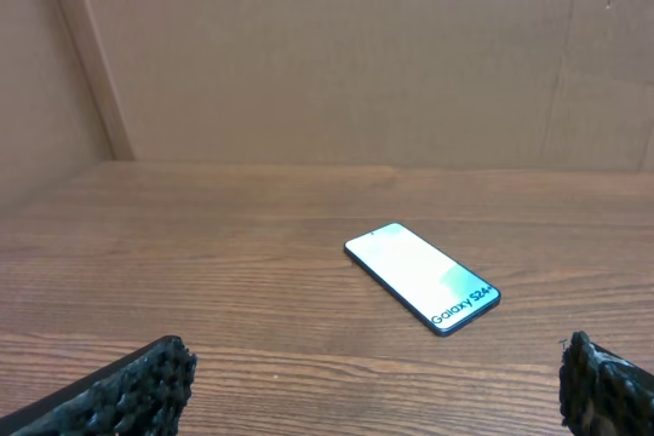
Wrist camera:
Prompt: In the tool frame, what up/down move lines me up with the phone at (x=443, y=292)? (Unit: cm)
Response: It's 14.1 cm down.

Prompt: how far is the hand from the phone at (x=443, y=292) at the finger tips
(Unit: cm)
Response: About 26.4 cm from the phone at (x=443, y=292).

